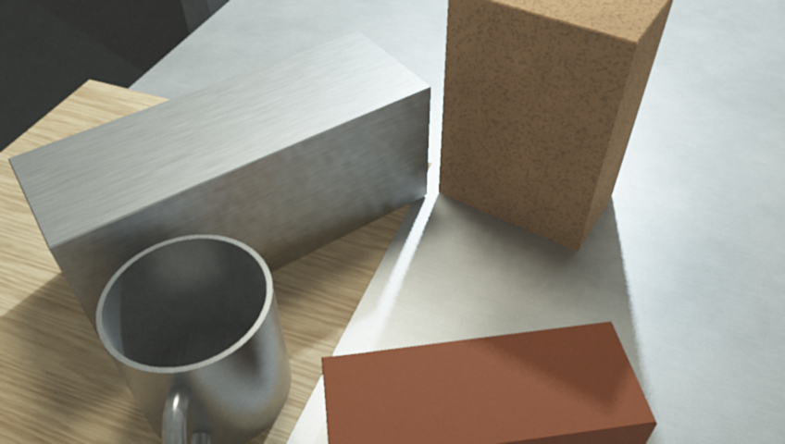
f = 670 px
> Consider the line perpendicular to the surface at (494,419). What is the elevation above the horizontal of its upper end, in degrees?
90°.
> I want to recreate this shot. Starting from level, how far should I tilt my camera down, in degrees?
46°.
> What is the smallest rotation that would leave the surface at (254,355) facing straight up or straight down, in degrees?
90°.
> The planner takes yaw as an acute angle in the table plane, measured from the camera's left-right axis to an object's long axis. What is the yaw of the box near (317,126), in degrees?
35°.
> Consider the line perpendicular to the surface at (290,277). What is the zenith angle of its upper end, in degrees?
0°.
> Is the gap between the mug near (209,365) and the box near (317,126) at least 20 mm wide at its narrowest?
No.
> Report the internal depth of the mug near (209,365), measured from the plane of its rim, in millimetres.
75 mm.
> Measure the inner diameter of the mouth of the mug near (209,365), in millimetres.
78 mm.
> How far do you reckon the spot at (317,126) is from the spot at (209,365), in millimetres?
156 mm.
